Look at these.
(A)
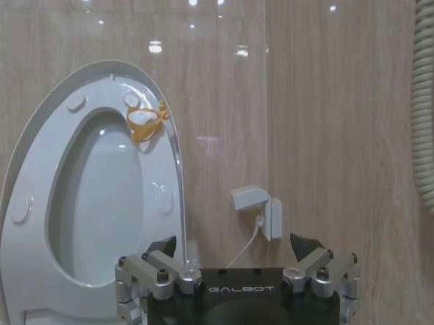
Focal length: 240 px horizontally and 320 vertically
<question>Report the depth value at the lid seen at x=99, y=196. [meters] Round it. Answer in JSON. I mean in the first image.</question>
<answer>{"estimate_m": 0.58}</answer>
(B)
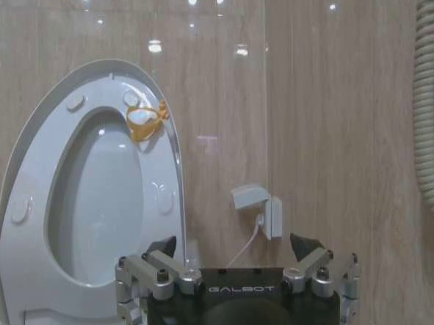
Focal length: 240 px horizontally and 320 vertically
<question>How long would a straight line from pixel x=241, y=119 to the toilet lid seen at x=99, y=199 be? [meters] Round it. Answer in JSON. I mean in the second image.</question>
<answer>{"estimate_m": 0.52}</answer>
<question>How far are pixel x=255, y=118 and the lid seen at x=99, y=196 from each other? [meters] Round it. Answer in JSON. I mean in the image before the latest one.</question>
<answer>{"estimate_m": 0.56}</answer>
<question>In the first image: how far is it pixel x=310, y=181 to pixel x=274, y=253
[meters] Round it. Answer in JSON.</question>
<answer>{"estimate_m": 0.31}</answer>
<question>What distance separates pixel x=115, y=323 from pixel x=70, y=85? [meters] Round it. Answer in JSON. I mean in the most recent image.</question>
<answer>{"estimate_m": 0.45}</answer>
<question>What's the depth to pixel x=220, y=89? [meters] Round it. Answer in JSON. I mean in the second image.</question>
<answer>{"estimate_m": 0.88}</answer>
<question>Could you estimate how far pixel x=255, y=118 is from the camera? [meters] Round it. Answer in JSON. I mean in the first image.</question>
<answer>{"estimate_m": 0.89}</answer>
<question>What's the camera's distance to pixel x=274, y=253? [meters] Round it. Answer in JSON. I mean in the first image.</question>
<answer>{"estimate_m": 0.77}</answer>
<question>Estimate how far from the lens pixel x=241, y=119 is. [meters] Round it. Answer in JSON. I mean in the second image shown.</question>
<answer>{"estimate_m": 0.88}</answer>
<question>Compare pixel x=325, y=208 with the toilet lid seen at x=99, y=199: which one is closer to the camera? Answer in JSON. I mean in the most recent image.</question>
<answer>{"estimate": "pixel x=325, y=208"}</answer>
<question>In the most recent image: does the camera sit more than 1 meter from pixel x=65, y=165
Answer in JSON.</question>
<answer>{"estimate": false}</answer>
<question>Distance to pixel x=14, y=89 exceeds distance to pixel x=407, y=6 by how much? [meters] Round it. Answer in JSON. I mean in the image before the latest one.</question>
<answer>{"estimate_m": 0.52}</answer>
